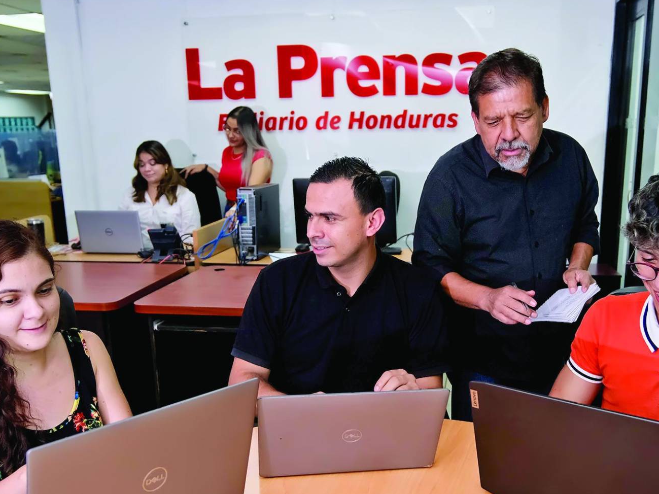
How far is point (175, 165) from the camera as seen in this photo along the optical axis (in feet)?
17.7

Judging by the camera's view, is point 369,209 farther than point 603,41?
No

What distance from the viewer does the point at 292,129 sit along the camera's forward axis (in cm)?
507

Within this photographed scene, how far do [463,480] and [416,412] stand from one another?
0.20 meters

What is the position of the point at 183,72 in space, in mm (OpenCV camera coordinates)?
(-1256, -1516, 5187)

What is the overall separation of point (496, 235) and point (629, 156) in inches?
103

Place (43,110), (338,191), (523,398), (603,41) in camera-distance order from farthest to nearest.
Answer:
(43,110), (603,41), (338,191), (523,398)

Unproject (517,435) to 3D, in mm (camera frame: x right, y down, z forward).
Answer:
(347, 347, 1054)

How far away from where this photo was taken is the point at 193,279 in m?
3.09

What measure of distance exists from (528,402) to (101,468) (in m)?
0.73

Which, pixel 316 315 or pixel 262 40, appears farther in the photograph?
pixel 262 40

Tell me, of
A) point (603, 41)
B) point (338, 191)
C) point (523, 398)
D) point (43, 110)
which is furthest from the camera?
point (43, 110)

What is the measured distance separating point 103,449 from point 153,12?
193 inches

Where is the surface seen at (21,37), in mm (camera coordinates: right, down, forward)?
(-3464, -2364, 6862)

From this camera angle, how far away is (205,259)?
140 inches

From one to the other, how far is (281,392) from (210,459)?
67 cm

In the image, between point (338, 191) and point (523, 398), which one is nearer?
point (523, 398)

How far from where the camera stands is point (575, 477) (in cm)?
102

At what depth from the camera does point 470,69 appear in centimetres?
462

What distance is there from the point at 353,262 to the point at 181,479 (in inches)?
33.1

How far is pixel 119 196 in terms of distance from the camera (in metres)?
5.51

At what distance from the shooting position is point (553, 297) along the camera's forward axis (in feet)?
5.78

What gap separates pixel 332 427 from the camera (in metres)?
1.22
